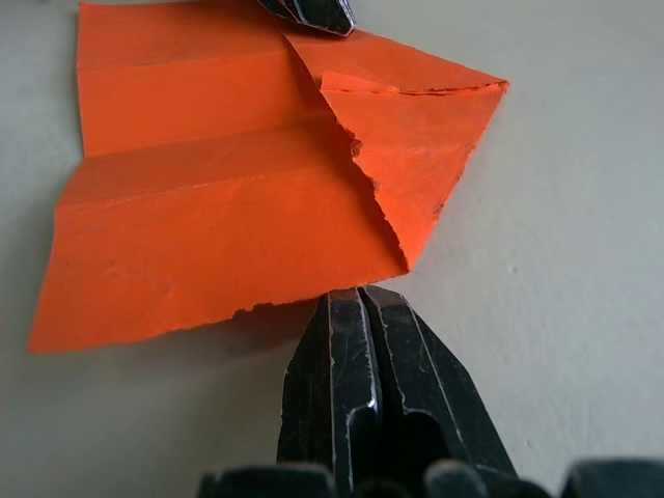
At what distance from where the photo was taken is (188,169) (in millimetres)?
114

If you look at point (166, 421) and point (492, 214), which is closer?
point (166, 421)

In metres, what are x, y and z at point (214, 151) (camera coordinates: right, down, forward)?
(-0.036, -0.029, 0.123)

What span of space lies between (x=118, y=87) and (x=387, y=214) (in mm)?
101

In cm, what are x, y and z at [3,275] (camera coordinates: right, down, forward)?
(-9.4, 0.8, 11.4)

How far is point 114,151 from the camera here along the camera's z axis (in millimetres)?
132

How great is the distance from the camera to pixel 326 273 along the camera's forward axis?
0.329 feet

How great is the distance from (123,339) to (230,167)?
0.052m

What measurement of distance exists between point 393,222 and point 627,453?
76mm

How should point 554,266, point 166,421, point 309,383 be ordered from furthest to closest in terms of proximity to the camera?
point 554,266 > point 166,421 > point 309,383

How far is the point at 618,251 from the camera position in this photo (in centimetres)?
12.0

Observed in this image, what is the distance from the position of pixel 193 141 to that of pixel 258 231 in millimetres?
50

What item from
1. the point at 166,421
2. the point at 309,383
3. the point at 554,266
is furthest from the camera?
the point at 554,266

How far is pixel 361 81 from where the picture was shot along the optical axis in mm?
125

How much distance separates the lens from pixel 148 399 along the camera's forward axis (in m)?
0.098

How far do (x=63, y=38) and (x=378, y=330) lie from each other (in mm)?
180

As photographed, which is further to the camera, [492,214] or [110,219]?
[492,214]

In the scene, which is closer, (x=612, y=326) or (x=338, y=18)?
(x=612, y=326)

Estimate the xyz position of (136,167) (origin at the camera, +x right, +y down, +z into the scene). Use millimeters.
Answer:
(-58, -24, 119)

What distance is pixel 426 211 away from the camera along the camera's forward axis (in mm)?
110

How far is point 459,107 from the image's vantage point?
0.128 metres

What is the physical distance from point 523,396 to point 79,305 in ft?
0.351

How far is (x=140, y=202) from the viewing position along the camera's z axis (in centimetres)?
10.2
